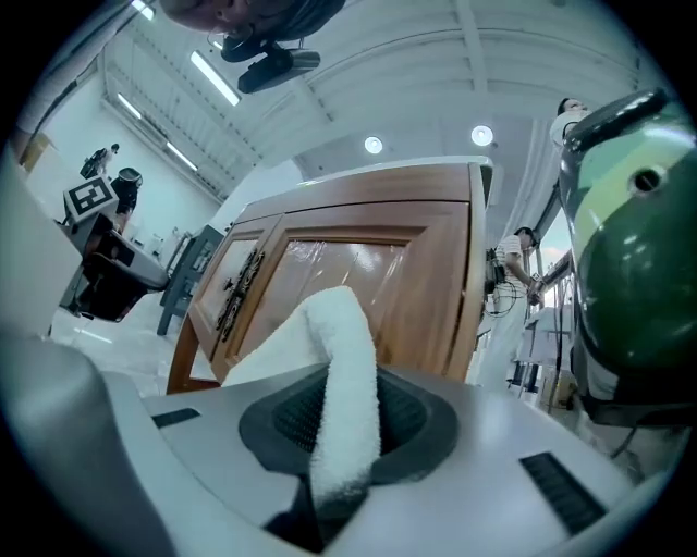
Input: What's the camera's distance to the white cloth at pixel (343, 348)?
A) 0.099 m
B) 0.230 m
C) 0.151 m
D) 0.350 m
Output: A
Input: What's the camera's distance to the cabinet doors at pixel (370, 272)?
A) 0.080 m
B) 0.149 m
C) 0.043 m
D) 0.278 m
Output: B
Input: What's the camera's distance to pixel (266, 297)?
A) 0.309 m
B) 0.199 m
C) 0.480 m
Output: B
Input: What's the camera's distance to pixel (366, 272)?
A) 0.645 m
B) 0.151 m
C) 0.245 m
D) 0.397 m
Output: B
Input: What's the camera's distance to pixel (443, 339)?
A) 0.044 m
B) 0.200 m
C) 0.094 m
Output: C
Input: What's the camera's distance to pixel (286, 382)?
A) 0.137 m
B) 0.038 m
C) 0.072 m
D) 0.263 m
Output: C
